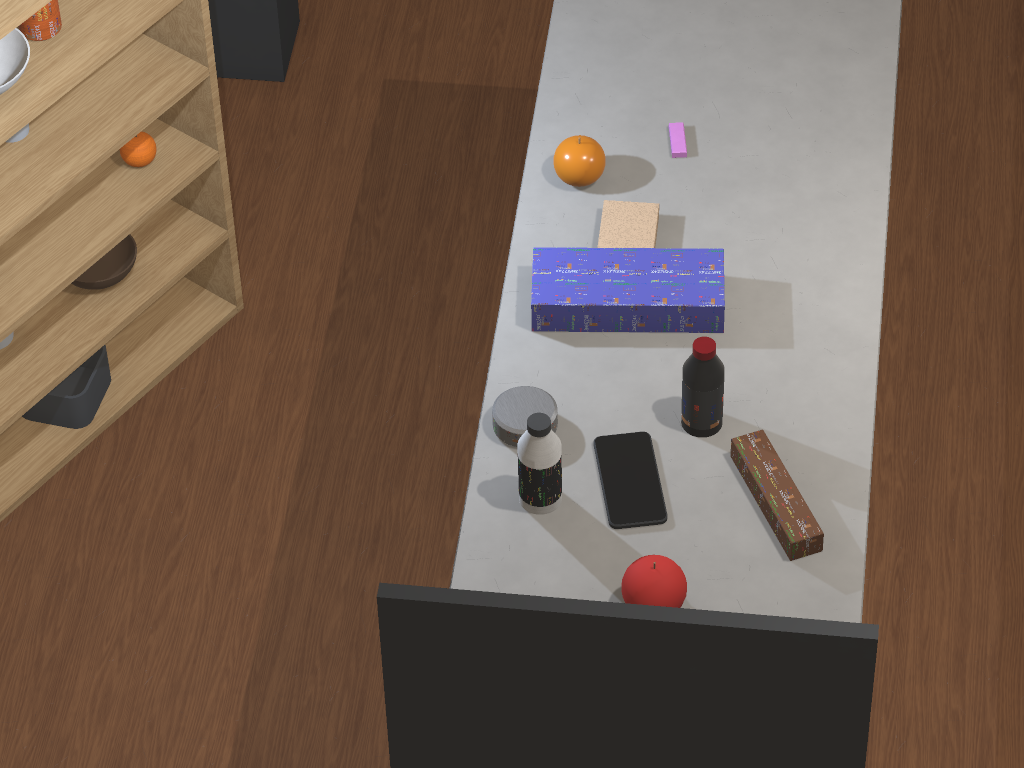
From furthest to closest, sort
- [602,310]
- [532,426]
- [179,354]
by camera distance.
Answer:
[179,354] > [602,310] > [532,426]

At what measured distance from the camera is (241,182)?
5.833m

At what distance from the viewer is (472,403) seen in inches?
214.64

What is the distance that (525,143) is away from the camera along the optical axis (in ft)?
19.318

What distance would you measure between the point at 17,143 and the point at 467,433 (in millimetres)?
903

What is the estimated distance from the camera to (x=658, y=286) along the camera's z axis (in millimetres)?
4308

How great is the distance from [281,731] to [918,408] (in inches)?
48.50

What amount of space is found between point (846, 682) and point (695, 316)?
946 millimetres

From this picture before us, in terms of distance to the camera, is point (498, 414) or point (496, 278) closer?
point (498, 414)

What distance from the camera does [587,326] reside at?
4317mm

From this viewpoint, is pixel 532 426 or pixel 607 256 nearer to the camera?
pixel 532 426

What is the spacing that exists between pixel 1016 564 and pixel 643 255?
1.150 metres

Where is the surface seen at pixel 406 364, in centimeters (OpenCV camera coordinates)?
(-18.1, -3.3, 551.7)

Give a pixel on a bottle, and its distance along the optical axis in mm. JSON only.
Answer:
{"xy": [539, 466], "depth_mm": 4040}

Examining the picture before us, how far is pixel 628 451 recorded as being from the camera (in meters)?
4.167

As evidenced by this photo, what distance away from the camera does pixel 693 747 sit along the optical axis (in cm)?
357.0

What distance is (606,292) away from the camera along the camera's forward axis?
430.2 cm

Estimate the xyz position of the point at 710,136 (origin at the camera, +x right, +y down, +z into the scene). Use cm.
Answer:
(28.2, -35.2, 458.3)
